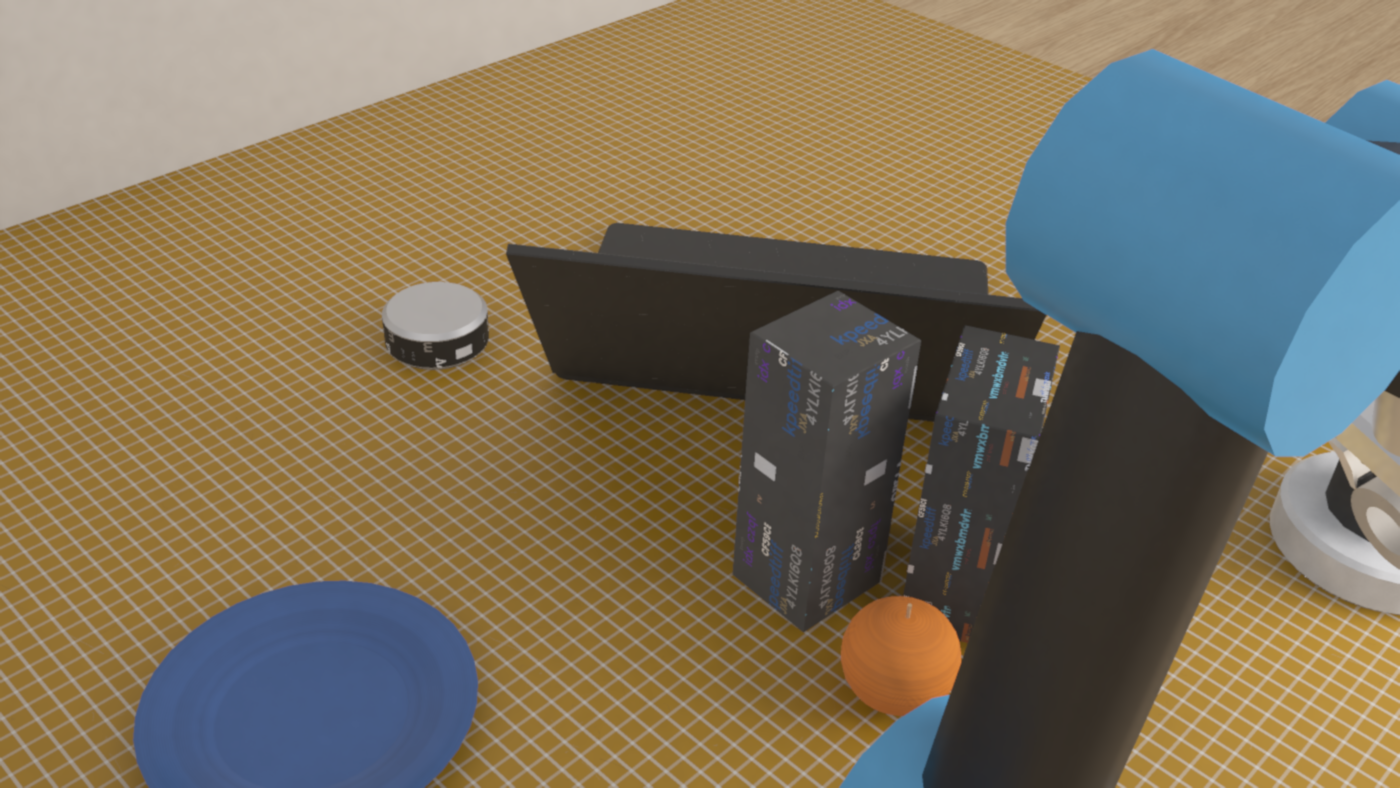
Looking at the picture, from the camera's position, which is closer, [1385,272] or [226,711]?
[1385,272]

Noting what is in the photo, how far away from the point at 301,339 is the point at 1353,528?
2.672 ft

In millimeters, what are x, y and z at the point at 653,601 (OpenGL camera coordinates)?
(-31, -138, -918)

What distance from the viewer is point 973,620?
88.5cm

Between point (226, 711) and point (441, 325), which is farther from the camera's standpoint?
point (441, 325)

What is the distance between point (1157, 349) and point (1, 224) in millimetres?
1133

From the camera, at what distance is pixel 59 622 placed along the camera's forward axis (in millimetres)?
883

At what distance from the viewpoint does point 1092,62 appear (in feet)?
11.44

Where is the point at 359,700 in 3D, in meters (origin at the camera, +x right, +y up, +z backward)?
(-0.207, -0.186, -0.837)

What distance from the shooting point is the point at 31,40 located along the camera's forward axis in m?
1.21

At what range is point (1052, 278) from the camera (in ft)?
1.60

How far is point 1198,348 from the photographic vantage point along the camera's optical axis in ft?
1.45

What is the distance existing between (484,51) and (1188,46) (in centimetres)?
257.6

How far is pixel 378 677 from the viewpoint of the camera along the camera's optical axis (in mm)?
852

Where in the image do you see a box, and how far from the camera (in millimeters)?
[977, 468], 815 millimeters

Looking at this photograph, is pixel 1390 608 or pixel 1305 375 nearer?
pixel 1305 375

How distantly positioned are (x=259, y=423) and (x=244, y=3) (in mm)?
502

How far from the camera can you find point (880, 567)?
3.049 feet
